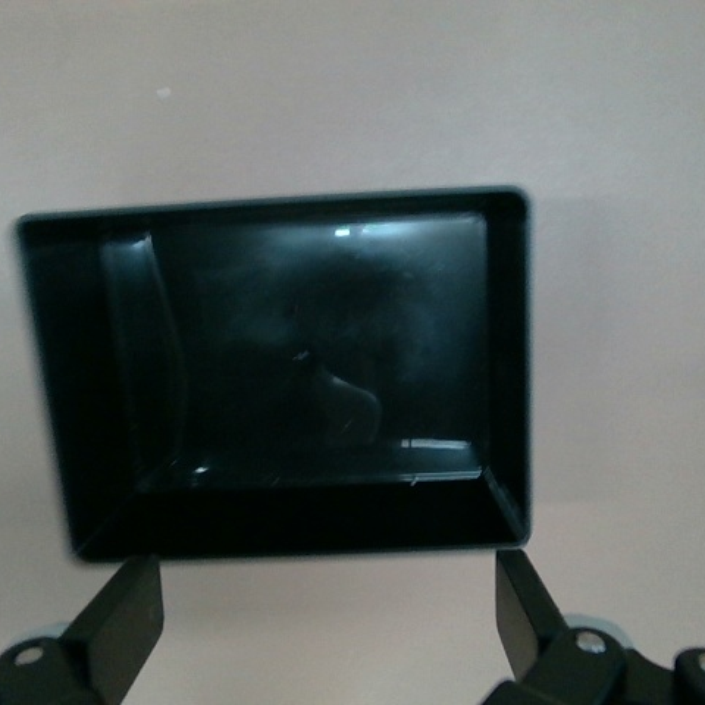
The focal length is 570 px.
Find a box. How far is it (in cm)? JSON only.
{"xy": [282, 378], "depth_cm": 47.1}
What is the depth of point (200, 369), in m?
0.470
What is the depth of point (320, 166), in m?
0.436
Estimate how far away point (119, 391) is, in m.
0.467
